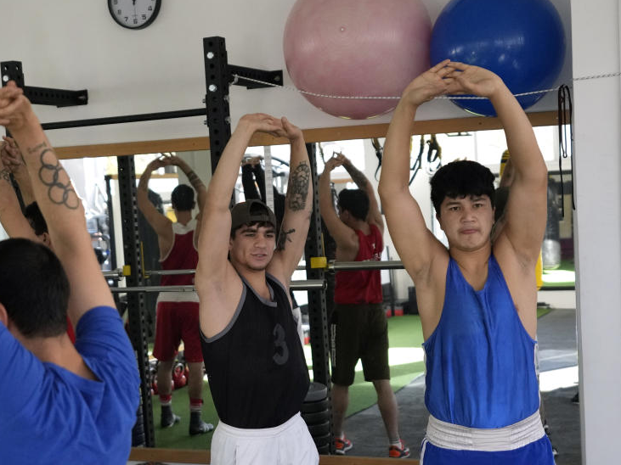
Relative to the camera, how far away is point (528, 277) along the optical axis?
94.9 inches

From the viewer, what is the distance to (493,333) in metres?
2.31

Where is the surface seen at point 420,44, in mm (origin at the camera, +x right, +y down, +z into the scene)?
(453, -773, 3219)

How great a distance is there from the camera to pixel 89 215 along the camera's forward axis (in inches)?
199

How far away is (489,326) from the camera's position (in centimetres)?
232

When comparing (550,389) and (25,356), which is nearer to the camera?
(25,356)

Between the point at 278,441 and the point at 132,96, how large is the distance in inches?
86.7

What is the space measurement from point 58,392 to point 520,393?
57.3 inches

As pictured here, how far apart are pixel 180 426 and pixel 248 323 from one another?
8.13ft

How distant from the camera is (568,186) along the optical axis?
5.70 metres

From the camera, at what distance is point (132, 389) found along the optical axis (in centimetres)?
146

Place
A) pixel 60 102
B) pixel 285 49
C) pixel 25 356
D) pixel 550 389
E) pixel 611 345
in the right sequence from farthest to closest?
pixel 550 389, pixel 60 102, pixel 285 49, pixel 611 345, pixel 25 356

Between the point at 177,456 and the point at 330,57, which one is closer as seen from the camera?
the point at 330,57

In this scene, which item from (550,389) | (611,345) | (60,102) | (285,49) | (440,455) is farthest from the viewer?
(550,389)

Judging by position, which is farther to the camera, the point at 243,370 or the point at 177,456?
the point at 177,456

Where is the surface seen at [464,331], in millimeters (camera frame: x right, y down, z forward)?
(453, 291, 2332)

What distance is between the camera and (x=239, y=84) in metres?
3.64

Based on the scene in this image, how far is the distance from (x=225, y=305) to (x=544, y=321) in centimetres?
357

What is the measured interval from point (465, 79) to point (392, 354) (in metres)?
3.73

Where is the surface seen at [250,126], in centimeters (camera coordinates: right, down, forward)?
(-20, -36, 263)

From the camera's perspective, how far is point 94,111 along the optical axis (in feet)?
13.8

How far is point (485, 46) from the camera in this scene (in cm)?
300

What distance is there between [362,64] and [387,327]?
2.06 m
